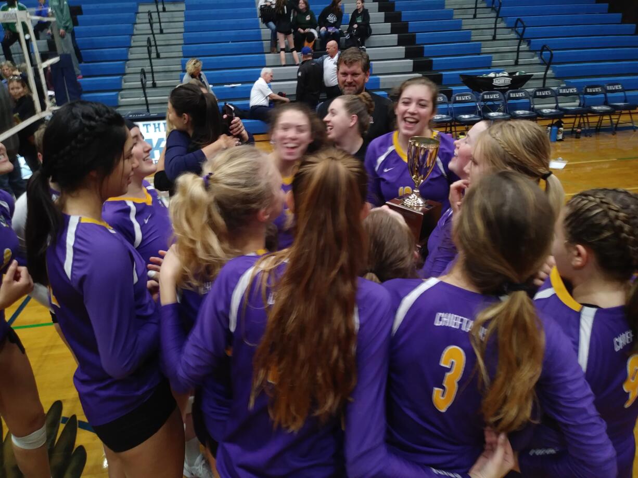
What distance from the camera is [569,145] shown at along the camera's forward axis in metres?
7.93

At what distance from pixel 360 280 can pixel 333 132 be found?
1.68 meters

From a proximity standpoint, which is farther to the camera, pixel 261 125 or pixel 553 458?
pixel 261 125

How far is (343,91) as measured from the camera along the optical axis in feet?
11.5

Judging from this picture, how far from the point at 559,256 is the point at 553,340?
0.38 metres

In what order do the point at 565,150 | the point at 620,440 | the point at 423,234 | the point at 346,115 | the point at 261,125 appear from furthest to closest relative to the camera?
1. the point at 261,125
2. the point at 565,150
3. the point at 346,115
4. the point at 423,234
5. the point at 620,440

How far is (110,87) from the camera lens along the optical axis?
985cm

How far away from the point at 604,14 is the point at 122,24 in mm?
12491

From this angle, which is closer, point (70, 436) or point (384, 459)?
point (384, 459)

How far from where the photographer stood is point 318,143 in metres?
2.26

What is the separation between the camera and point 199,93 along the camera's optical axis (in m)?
2.35

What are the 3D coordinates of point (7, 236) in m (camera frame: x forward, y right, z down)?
(1.56, -1.06, -0.01)

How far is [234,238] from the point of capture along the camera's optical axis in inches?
48.8

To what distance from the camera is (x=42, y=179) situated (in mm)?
1284

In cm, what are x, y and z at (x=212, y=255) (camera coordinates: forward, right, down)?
(122, -28, 4)

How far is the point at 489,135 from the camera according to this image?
5.59 ft

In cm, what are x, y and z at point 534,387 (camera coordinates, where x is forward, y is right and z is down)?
(107, 50, 35)

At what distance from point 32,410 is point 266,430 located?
47.5 inches

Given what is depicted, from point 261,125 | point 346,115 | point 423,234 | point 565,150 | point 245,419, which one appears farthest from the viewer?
point 261,125

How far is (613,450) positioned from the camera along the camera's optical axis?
1.11 metres

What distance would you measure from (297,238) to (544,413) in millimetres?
780

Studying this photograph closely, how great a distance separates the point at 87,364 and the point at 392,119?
259 centimetres

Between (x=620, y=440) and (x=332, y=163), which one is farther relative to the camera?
(x=620, y=440)
